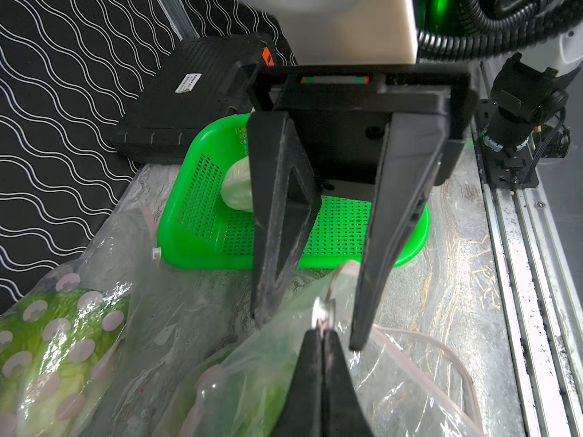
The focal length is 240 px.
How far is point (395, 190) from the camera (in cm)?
9.2
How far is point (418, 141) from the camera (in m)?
0.093
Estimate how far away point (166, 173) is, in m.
0.542
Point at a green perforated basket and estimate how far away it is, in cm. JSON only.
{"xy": [192, 212], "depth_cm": 39.7}
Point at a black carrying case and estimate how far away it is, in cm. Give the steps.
Pixel: (176, 98)
Edges: (151, 163), (245, 34)
Apparent span = √((245 − 151)² + (163 − 34)²) = 160 px
Real span ≈ 38.2 cm
Depth = focal length × real span ÷ apparent span = 240 × 38.2 ÷ 160 = 57.3 cm
